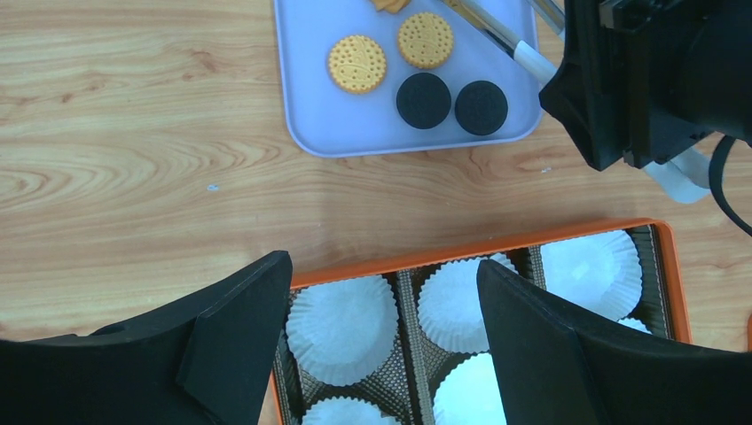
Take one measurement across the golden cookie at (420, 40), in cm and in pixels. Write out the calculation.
Actual size: about 4.7 cm
Edge pixels: (398, 40), (453, 40)
Size in the image = 453 - 398 = 55 px
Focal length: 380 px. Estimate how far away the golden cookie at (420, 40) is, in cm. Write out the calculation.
Depth = focal length * actual size / size in the image = 380 * 4.7 / 55 = 32.5 cm
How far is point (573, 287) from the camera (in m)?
0.339
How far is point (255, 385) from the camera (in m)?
0.113
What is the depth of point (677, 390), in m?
0.048
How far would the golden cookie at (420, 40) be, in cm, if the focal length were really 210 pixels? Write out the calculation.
Depth = focal length * actual size / size in the image = 210 * 4.7 / 55 = 17.9 cm
